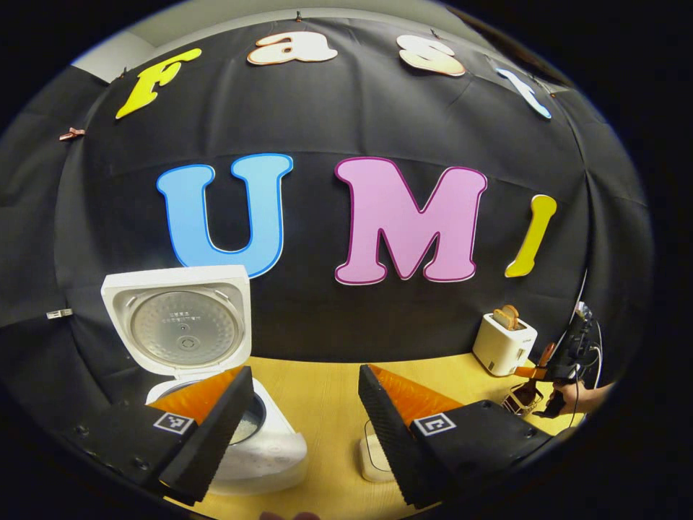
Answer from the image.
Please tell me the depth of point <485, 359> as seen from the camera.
61.3 centimeters
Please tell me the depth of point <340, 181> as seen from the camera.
46.0 centimeters
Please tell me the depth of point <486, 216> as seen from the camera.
50.4 centimeters
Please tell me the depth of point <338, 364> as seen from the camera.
67.3 centimeters
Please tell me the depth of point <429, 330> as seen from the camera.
63.6 centimeters
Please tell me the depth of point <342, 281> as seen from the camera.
53.4 centimeters
